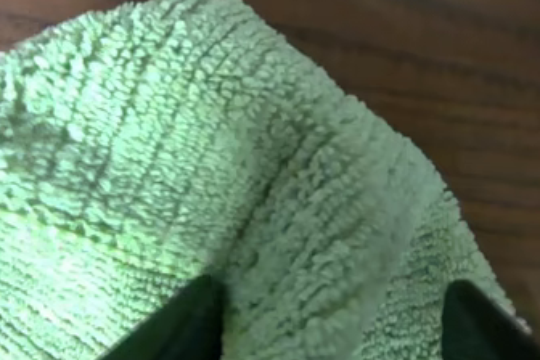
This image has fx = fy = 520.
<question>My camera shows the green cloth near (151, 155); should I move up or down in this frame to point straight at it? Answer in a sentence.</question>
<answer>Camera frame says up.</answer>
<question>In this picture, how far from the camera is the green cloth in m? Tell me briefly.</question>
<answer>0.096 m from the camera.</answer>
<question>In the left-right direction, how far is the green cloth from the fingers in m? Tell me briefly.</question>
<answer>Just about 0.033 m left.</answer>
